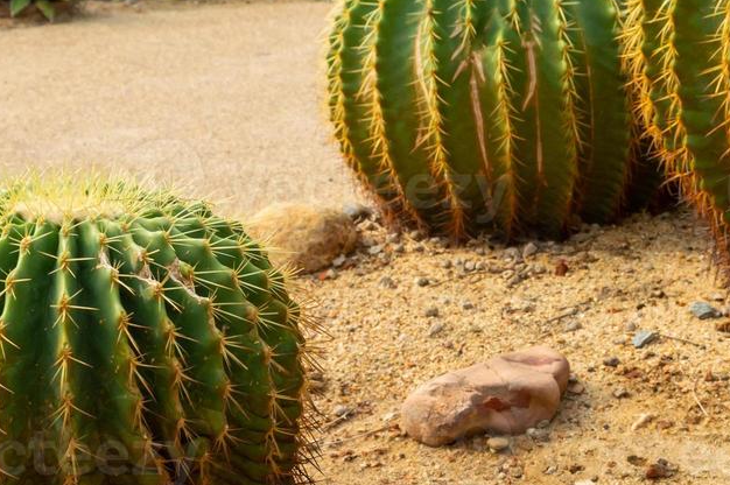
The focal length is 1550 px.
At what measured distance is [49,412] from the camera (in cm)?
192

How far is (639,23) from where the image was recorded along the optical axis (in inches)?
115

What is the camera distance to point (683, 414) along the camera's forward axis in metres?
2.85

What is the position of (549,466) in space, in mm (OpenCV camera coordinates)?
(325, 396, 2716)

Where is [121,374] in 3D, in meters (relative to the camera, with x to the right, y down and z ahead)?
(-0.29, 0.16, 1.92)

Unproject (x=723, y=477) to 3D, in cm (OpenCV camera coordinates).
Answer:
(62, 41, 263)

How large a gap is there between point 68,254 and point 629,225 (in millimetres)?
2103

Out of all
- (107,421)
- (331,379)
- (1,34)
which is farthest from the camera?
(1,34)

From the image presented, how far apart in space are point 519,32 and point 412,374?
865 millimetres

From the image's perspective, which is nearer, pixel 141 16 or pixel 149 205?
pixel 149 205

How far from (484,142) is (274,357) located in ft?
5.21

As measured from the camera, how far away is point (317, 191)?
450 centimetres

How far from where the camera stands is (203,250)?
6.76 feet

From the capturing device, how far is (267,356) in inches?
81.2

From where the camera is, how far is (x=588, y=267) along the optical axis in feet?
11.7

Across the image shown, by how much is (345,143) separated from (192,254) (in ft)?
5.88

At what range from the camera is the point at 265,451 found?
207 cm

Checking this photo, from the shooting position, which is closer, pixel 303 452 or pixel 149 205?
pixel 149 205

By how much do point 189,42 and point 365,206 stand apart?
2.75m

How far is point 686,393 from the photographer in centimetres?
293

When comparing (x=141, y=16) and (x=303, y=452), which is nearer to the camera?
(x=303, y=452)

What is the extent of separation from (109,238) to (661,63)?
1.28m

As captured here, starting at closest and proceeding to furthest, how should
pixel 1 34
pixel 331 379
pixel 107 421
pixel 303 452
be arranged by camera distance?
1. pixel 107 421
2. pixel 303 452
3. pixel 331 379
4. pixel 1 34
